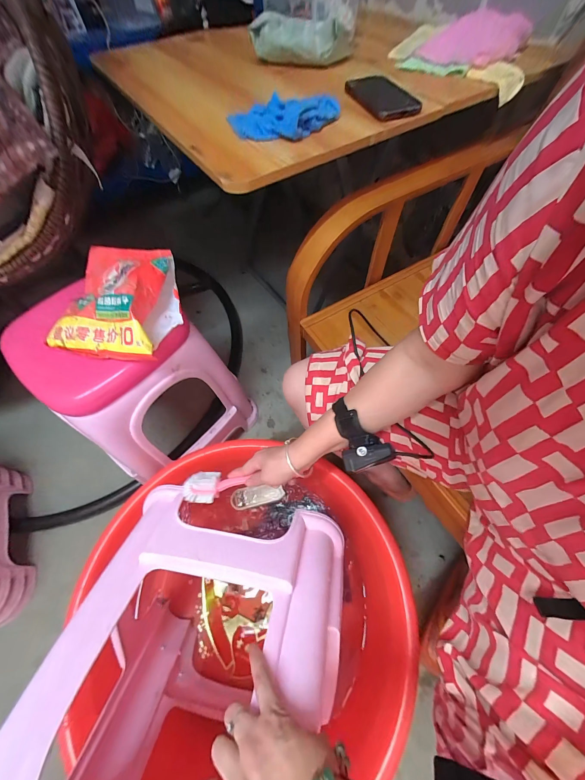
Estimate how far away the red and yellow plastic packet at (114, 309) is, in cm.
52.1
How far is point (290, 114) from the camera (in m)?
0.435
